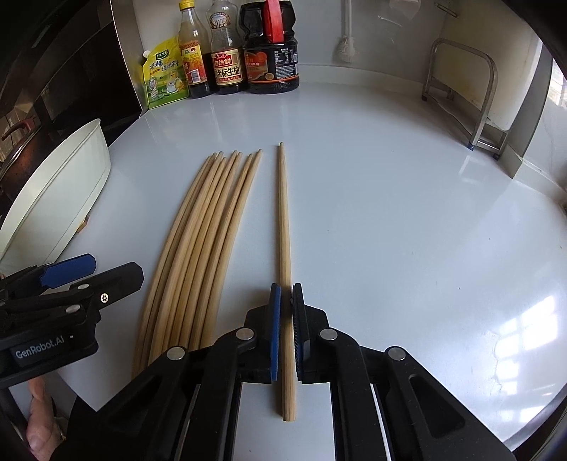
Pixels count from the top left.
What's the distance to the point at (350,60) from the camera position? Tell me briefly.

Around 12.6 in.

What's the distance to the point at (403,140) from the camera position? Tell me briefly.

Around 8.9 in.

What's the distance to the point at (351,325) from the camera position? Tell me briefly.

Around 4.7 in.

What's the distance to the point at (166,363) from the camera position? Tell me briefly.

Around 2.3 in.

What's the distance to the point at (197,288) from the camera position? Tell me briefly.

Around 5.2 in.

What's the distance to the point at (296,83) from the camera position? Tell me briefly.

Around 13.2 in.

